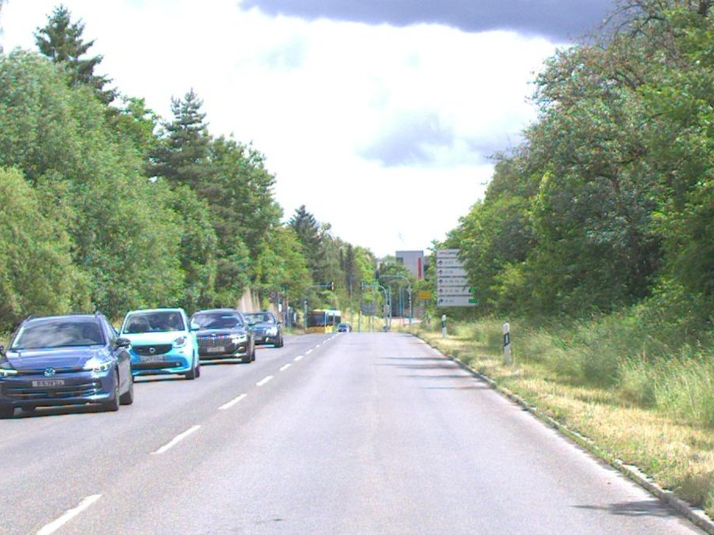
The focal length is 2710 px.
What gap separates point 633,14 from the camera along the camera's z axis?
219 ft

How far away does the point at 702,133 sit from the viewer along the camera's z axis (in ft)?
176

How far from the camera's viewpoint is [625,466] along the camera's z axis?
2517 centimetres

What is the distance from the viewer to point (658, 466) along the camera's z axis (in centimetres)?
2359

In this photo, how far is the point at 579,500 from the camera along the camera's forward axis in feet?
68.3

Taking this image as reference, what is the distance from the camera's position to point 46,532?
57.8ft

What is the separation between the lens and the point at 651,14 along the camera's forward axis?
217ft

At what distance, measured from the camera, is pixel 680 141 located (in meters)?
54.1

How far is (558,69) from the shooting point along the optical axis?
7781cm
